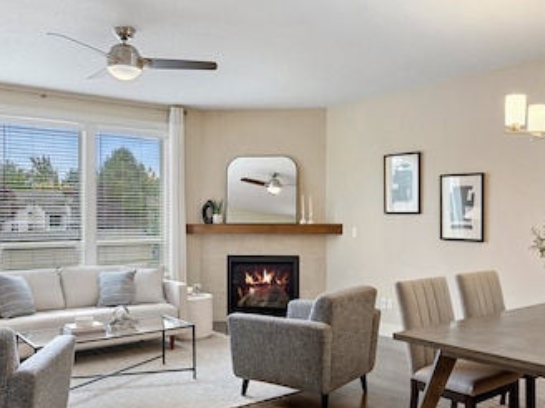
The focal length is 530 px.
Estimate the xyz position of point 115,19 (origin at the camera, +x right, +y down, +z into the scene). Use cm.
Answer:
(-107, -128, 392)

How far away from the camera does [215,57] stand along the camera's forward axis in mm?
4766

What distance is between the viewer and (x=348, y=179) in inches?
260

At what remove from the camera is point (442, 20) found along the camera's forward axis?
148 inches

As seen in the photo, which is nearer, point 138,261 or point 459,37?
point 459,37

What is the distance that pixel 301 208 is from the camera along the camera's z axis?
272 inches

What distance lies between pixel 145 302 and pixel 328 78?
9.88ft

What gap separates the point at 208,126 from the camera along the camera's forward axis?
7.09 metres

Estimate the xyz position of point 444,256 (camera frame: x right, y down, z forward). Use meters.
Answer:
(1.78, 0.54, 5.36)

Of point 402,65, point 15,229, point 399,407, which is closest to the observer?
point 399,407

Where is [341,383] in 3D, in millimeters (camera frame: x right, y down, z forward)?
(497, 1287, 3703)

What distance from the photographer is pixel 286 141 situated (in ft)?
22.8

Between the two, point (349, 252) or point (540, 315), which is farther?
point (349, 252)

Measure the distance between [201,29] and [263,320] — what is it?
219 centimetres

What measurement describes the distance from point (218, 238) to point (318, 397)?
339cm

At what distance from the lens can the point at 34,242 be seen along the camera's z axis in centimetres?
607

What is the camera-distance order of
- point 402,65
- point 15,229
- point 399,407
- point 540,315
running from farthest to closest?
point 15,229 > point 402,65 > point 399,407 > point 540,315

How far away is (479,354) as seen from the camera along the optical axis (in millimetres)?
2281

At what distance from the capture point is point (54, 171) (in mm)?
6247

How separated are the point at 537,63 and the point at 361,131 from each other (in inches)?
88.3

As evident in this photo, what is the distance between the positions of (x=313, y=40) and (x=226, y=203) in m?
3.17

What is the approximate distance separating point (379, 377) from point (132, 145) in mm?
4154

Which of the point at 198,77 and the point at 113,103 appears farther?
the point at 113,103
